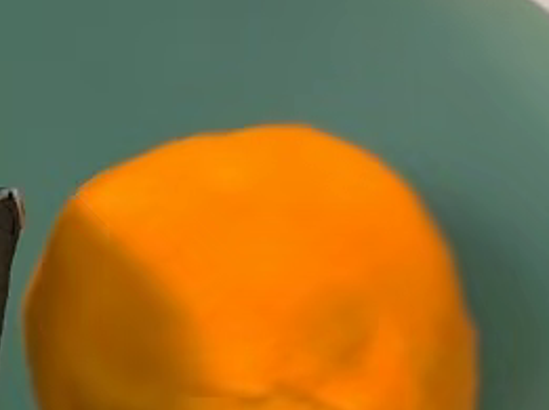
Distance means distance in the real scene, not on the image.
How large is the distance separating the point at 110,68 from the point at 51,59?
0.71 inches

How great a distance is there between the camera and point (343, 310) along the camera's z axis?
0.10m

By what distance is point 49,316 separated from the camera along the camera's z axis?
0.10 meters

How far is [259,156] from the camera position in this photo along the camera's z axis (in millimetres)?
110

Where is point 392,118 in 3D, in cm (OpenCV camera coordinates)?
(2.7, -2.0, 19.6)

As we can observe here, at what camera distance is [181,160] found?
10.9 centimetres

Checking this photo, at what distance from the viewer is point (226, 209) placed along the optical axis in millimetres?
104

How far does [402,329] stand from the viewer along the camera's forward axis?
0.10 m

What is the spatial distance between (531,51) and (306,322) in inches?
5.25

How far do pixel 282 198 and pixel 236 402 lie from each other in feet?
0.09

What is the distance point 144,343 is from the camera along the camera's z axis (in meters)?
0.10

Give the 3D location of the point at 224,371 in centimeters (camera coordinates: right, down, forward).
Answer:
(-0.6, 1.8, 9.4)

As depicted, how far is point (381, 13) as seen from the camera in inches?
8.67

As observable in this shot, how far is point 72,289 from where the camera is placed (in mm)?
103

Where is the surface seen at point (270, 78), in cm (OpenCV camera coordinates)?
(-0.1, -3.2, 20.8)

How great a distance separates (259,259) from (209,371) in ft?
0.05
